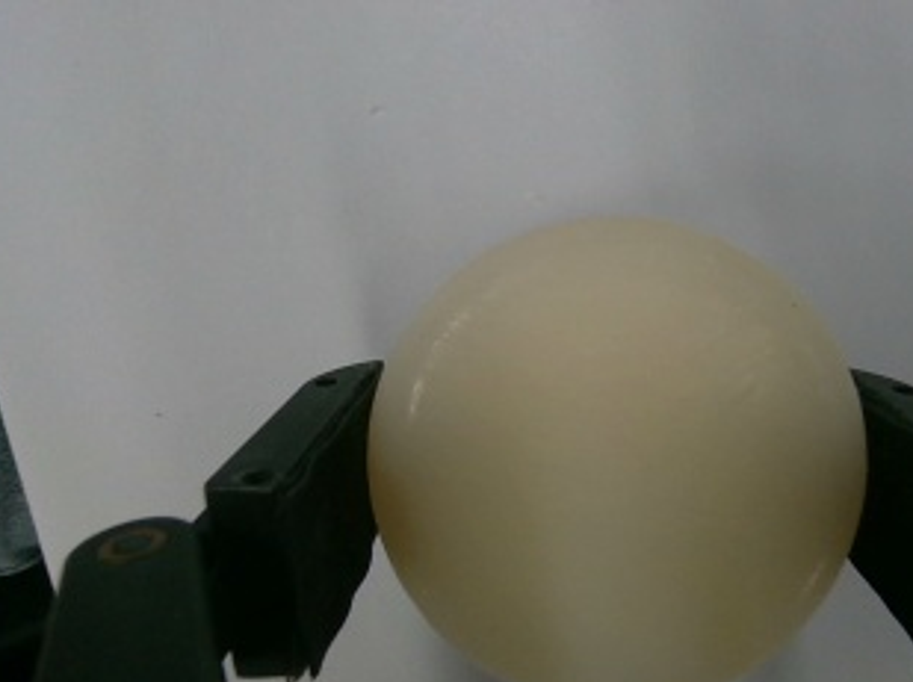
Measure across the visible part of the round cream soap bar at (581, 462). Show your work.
True size ≈ 5.5 cm
Endpoints: (370, 462), (864, 462)
Size in pixels = 864 - 370 = 494 px
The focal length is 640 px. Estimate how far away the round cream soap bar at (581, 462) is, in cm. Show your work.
Depth = focal length * true size / size in pixels = 640 * 5.5 / 494 = 7.1 cm
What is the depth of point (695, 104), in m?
0.108
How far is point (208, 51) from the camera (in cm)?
10.8
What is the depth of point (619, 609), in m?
0.072
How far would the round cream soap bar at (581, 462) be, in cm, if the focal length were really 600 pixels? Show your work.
Depth = focal length * true size / size in pixels = 600 * 5.5 / 494 = 6.7 cm
